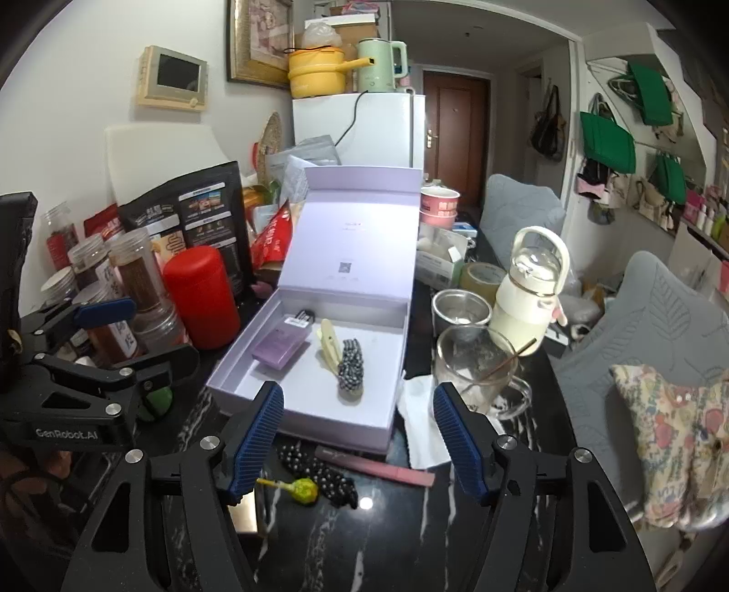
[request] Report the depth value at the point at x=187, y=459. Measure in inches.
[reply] 2.6in
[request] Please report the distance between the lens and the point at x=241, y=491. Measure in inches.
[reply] 2.6in
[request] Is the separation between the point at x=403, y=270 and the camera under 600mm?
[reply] Yes
